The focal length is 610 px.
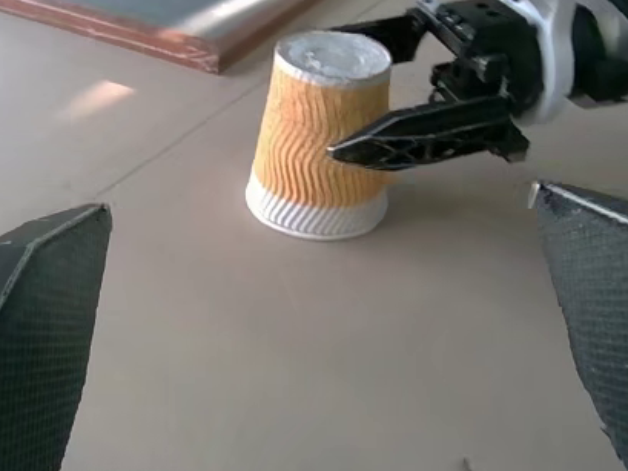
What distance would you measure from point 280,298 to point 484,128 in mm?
117

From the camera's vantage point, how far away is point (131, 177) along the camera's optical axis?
329 mm

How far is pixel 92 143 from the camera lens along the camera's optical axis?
0.352 metres

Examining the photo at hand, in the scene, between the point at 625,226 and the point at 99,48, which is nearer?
the point at 625,226

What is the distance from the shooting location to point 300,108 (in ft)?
0.891

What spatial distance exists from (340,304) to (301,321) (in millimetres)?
20

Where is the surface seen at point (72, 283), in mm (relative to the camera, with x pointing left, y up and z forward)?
(33, -7, 82)

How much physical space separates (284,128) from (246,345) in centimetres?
10.1

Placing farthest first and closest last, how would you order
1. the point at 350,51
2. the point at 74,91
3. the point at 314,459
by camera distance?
the point at 74,91 > the point at 350,51 > the point at 314,459

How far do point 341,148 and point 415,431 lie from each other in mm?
121

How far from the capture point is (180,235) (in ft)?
0.966

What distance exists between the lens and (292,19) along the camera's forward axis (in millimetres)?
524

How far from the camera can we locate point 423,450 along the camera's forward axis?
221 millimetres

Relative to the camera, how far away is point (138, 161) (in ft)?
1.117

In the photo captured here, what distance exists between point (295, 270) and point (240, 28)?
0.254 metres

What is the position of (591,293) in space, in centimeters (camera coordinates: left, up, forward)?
(-3.7, -0.8, 8.6)

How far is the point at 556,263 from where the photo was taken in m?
0.096

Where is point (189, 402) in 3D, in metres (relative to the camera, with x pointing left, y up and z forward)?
(0.046, -0.061, 0.225)

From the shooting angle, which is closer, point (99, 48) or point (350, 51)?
point (350, 51)

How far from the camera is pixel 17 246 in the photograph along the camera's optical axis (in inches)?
2.86

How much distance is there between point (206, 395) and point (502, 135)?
0.170 m

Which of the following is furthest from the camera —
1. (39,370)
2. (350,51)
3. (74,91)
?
(74,91)

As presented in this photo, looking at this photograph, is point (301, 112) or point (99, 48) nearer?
point (301, 112)
